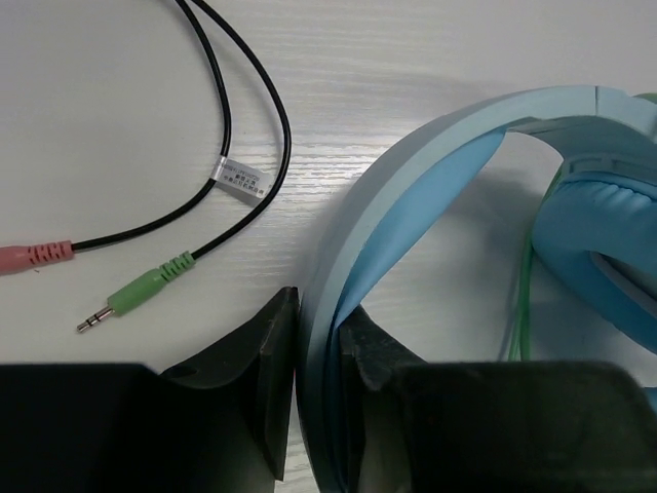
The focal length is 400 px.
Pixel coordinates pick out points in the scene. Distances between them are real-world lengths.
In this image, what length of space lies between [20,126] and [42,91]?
0.015 m

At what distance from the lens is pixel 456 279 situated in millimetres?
188

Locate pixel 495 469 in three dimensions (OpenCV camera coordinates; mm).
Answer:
(12, 16, 28)

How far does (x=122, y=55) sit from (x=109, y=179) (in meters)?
0.049

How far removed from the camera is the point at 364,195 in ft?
0.374

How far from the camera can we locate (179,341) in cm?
15.6

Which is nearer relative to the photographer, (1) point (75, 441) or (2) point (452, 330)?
(1) point (75, 441)

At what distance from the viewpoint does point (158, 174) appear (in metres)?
0.157

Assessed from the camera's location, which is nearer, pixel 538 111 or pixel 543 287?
pixel 538 111

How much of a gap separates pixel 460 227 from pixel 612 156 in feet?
0.222

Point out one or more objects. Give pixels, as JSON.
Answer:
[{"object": "wide band", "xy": [411, 154]}, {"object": "padded cup", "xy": [606, 257]}]

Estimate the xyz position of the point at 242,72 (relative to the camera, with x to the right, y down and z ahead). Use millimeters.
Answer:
(-37, -75, 168)

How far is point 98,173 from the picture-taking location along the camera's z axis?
15.2cm

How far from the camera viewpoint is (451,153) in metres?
0.112

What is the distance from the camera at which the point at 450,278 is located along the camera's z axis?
0.187 metres

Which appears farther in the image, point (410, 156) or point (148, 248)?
point (148, 248)

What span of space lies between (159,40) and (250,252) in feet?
0.304

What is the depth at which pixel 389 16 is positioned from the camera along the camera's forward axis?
0.615 feet
